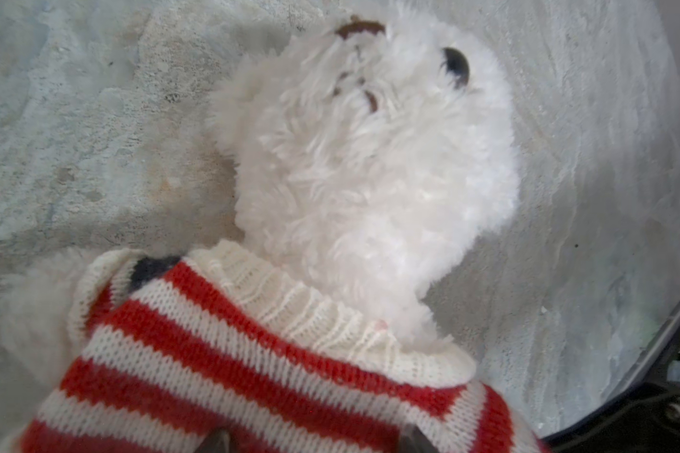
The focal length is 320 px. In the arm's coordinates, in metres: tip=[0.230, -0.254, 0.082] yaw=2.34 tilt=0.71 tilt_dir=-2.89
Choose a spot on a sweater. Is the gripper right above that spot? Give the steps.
Sweater: at (267, 376)
Spot straight below the gripper: (310, 444)
Offset right in the image: about -0.014 m
Offset up in the image: about 0.019 m
Image right, in the arm's axes = (cos(yaw), sin(yaw)) = (cos(2.34), sin(2.34)) = (-0.696, 0.718)
Image up, in the arm's axes = (-sin(yaw), cos(yaw)) = (-0.718, -0.696)
Move = offset right * image right + offset up * image up = -0.014 * (-0.696, 0.718) + 0.019 * (-0.718, -0.696) = (-0.004, -0.023) m
Goal = tip + move = (0.230, -0.254) + (-0.004, -0.023) = (0.226, -0.277) m
Distance to move = sqrt((-0.004)^2 + (-0.023)^2) = 0.023 m
Lined up (within 0.02 m)? 0.023 >= 0.02, so no
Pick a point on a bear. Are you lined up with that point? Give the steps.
Bear: at (367, 151)
Spot straight below the gripper: (310, 444)
Offset right in the image: about 0.015 m
Offset up in the image: about 0.083 m
Image right, in the arm's axes = (cos(yaw), sin(yaw)) = (cos(2.34), sin(2.34)) = (-0.696, 0.718)
Image up, in the arm's axes = (-sin(yaw), cos(yaw)) = (-0.718, -0.696)
Move = offset right * image right + offset up * image up = 0.015 * (-0.696, 0.718) + 0.083 * (-0.718, -0.696) = (-0.070, -0.047) m
Goal = tip + move = (0.230, -0.254) + (-0.070, -0.047) = (0.160, -0.301) m
Distance to move = sqrt((-0.070)^2 + (-0.047)^2) = 0.084 m
Lined up (within 0.02 m)? 0.084 >= 0.02, so no
